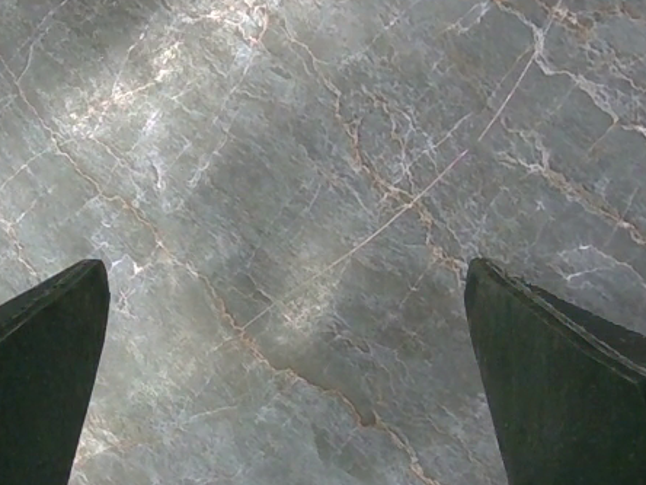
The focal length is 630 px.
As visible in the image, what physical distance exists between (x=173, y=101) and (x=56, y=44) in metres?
0.042

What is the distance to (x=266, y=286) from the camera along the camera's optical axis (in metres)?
0.184

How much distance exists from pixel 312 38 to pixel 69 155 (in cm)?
8.3

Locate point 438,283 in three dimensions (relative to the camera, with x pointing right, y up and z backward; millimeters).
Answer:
(31, -11, -175)

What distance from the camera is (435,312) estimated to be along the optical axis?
6.96 inches

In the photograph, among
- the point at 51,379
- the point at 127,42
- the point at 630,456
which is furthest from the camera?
the point at 127,42

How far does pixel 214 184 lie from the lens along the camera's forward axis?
182 millimetres

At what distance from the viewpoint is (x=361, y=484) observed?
189mm

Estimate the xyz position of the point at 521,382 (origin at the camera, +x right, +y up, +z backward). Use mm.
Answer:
(36, -25, -117)

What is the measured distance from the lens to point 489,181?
0.551 ft

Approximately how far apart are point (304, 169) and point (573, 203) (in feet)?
0.235

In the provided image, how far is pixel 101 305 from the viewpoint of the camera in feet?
0.474

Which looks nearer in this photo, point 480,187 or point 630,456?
point 630,456

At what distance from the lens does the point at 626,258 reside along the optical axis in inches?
6.52

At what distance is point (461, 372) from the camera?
0.178 metres

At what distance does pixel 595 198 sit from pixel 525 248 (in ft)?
0.070

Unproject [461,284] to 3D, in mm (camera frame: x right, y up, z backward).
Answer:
(38, -11, -174)

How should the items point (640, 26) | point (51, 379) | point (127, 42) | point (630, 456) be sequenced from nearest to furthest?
point (630, 456) < point (51, 379) < point (640, 26) < point (127, 42)

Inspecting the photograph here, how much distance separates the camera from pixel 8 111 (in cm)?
19.0

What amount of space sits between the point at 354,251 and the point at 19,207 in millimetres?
107

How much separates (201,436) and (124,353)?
35 mm

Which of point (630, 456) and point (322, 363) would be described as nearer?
point (630, 456)

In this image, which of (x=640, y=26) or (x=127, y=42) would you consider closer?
(x=640, y=26)
